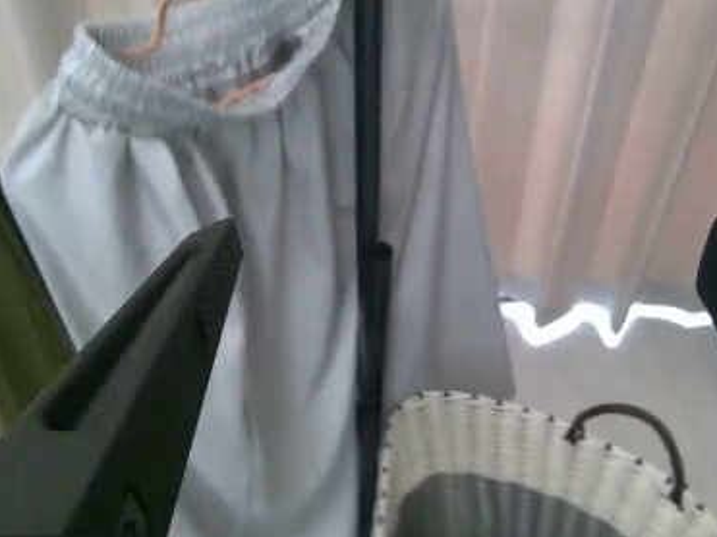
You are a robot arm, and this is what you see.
Can you tell if the surface at <57, 174> is closer to the camera than the surface at <360, 56>? Reply YES or NO.
=> YES
is the surface at <588, 97> closer than 230cm to the camera
Reply YES or NO.
=> YES
how far away is the surface at <588, 97> from the surface at <43, 240>
Give it in centimeters.
=> 103.4
camera to the surface at <671, 290> distance pls
Give it in centimeters.
=> 150.7
Check which of the surface at <277, 294> and the surface at <43, 240> is farther from the camera.
=> surface at <277, 294>
